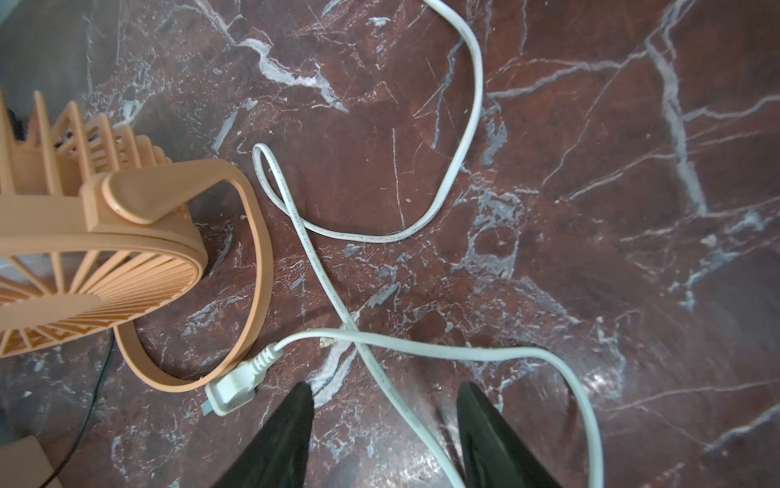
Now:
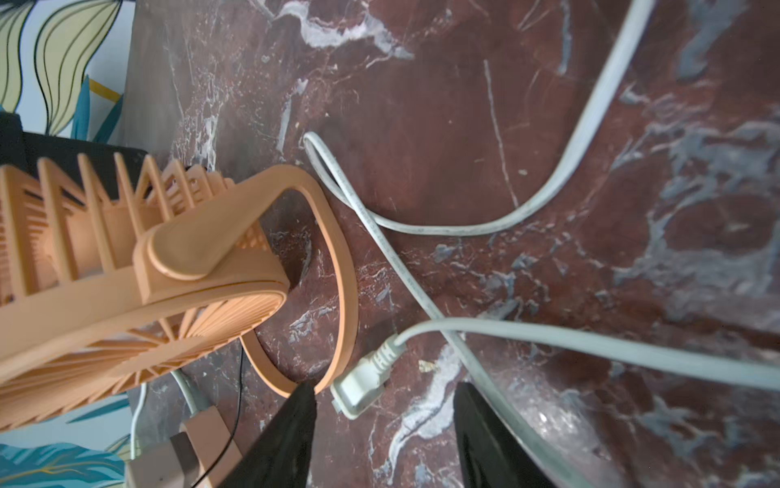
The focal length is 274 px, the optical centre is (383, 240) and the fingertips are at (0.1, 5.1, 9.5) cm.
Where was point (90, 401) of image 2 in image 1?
out of view
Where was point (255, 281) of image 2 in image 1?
[186, 245]
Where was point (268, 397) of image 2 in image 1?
[135, 405]
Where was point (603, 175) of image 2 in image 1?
[449, 209]
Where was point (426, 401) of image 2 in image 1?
[321, 373]
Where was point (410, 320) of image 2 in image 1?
[317, 304]
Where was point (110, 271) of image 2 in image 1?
[58, 196]
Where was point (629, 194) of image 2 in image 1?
[459, 221]
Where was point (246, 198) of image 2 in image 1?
[193, 173]
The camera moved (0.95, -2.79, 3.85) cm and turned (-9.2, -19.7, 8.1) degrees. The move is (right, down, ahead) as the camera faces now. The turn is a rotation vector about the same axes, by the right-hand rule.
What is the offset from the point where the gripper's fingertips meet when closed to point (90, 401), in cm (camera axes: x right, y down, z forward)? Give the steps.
In image 1: out of view, so can't triangulate
Depth ≈ 14.5 cm
Right of the camera ≈ -15.5 cm
Down from the camera ≈ 8.0 cm
From the fingertips = (right, down, depth) - fingertips = (-15.5, 8.0, 14.5) - (0.1, 5.1, 9.5) = (-15.6, 2.9, 5.0) cm
Would the fingertips close on that exact spot? no
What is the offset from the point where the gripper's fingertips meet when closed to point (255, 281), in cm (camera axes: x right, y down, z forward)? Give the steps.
In image 1: (186, 245)
Lens distortion: small
Corrected for the turn = (186, 245) rotated by (9.2, 19.7, -8.1) degrees = (303, 221)
Disparity in y = 221 - 281 = -60 px
Pixels from centre = 221 - 240 = -19 px
Depth = (focal length · move down - pixels from centre · move ahead) / disparity = (274 · (-2.79) - (-19) · 3.85) / (-60) = (-764.46 - (-73.15)) / (-60) = -691.31 / (-60) = 11.5 cm
Right of the camera = (x - centre x) · depth / focal length = (255 - 383) · 11.5 / 274 = -5.4 cm
Down from the camera = (y - centre y) · depth / focal length = (281 - 240) · 11.5 / 274 = 1.7 cm
From the fingertips = (right, down, depth) - fingertips = (-5.4, 1.7, 11.5) - (0.1, 5.1, 9.5) = (-5.5, -3.4, 2.0) cm
Would the fingertips close on that exact spot? no
